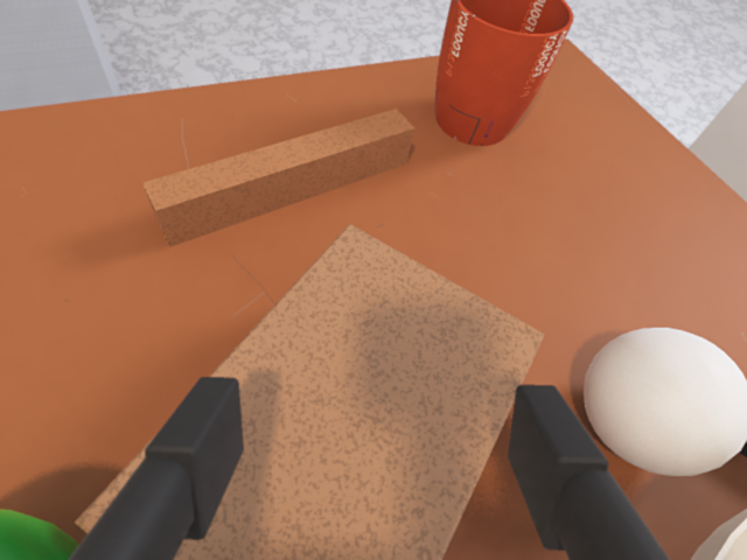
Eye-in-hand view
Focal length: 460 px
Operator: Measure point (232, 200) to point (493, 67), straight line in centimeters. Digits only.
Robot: 11.8
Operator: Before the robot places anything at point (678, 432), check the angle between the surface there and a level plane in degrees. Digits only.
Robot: 51
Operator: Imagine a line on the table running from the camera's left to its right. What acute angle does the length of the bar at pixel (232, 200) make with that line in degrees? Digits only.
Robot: 32
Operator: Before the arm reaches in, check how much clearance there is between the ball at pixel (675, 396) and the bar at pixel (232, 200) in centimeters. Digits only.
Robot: 11.5
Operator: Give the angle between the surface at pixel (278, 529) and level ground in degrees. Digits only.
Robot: 0
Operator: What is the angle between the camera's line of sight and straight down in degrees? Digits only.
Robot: 35
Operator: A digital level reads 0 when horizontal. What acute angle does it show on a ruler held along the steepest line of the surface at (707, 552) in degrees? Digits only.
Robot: 84
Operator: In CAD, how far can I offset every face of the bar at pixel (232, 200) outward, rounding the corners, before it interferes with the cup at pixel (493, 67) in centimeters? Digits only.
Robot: 2.7
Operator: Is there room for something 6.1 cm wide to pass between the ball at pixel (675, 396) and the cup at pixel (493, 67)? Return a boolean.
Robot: true
